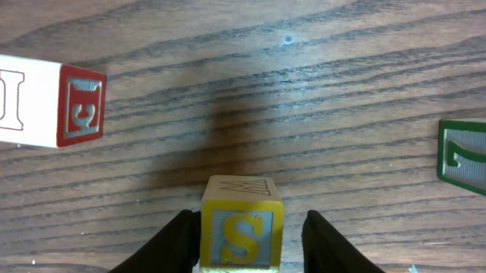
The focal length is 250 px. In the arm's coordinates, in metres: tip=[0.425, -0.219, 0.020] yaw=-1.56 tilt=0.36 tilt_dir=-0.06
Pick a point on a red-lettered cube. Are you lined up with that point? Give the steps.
Red-lettered cube: pixel (51, 91)
Spot straight below the gripper: (241, 224)
Error right in the image ~ -0.065 m
Error up in the image ~ 0.049 m
Image right, in the arm's axes = (cos(yaw), sin(yaw)) = (cos(-1.56), sin(-1.56)) = (0.011, -1.000)
Image up, in the arm's axes = (-sin(yaw), cos(yaw)) = (1.000, 0.011)
Move = error right * image right + error up * image up = -0.065 * (0.011, -1.000) + 0.049 * (1.000, 0.011) = (0.048, 0.066) m
Target = tip + move = (0.425, -0.219) + (0.048, 0.066) = (0.473, -0.153) m
Distance to move = sqrt(0.048**2 + 0.066**2) = 0.082 m
Lined up (within 0.02 m)? 0.082 >= 0.02, so no
